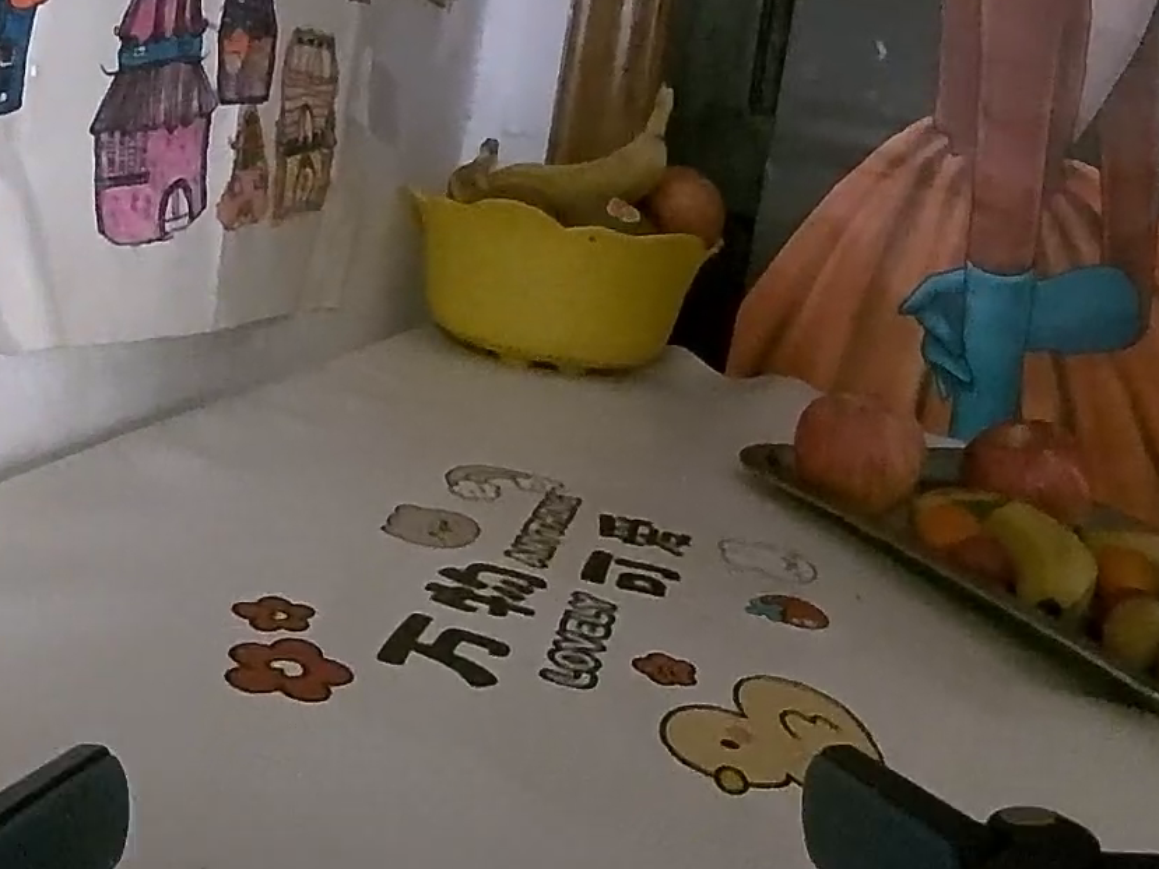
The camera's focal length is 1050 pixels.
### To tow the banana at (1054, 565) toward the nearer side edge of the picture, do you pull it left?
no

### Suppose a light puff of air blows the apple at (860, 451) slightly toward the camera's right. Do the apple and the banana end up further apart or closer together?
closer together

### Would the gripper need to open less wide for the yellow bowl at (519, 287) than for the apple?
no

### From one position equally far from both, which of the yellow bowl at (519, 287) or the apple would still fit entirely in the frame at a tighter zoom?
the apple

